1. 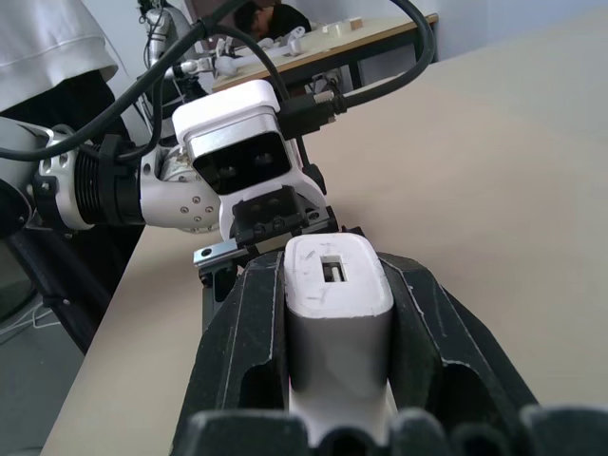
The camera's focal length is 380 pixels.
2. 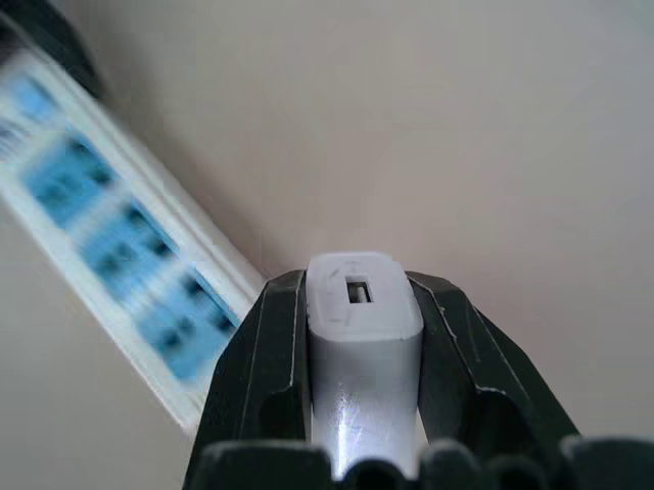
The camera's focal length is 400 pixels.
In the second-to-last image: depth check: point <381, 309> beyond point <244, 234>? No.
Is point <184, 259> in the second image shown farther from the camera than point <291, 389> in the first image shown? Yes.
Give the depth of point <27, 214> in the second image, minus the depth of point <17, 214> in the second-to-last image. -6 centimeters.
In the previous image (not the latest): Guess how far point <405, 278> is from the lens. About 8 centimeters.
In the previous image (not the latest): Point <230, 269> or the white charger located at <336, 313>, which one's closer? The white charger located at <336, 313>.
